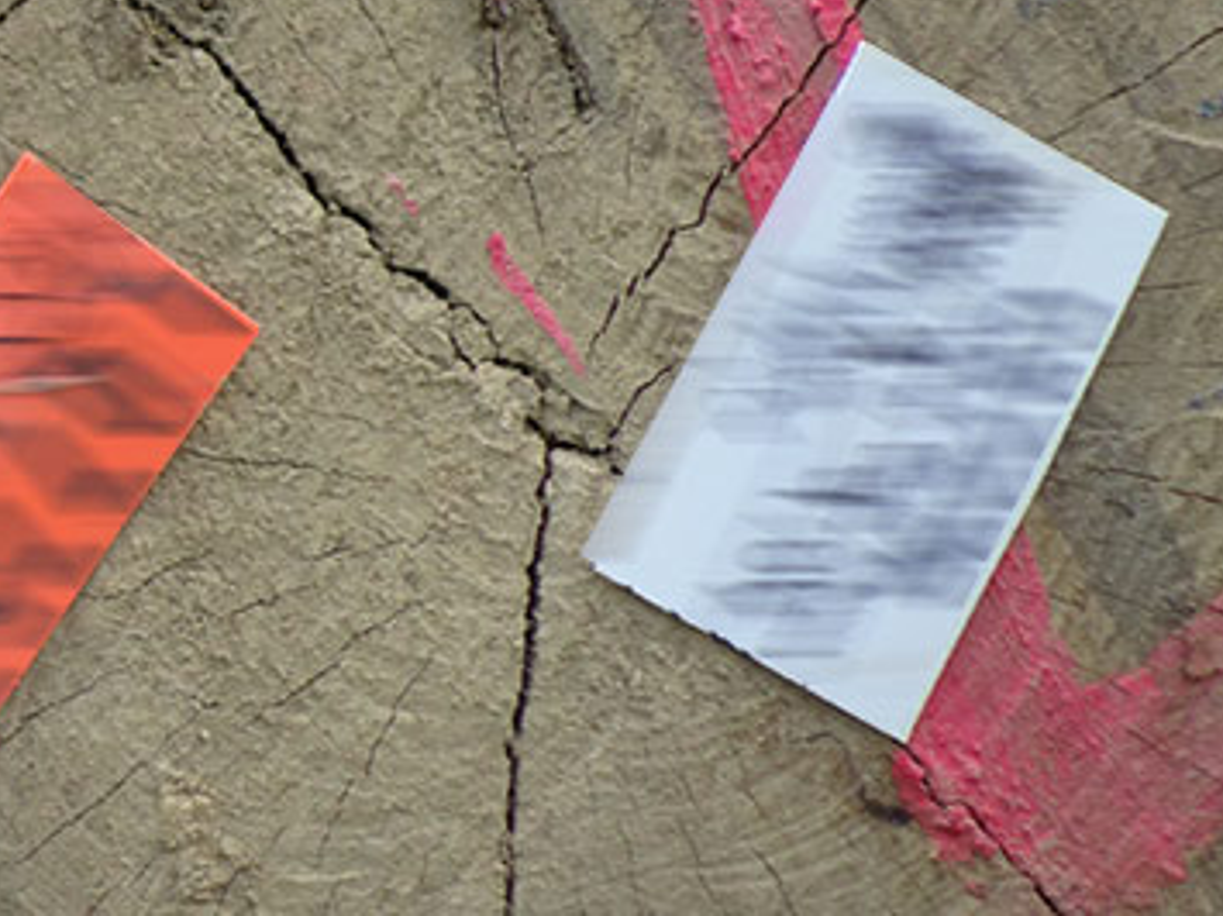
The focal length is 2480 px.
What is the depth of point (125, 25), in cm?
36.4
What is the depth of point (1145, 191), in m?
0.38
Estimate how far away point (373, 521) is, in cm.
37.6
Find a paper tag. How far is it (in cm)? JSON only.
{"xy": [880, 390], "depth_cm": 38.1}
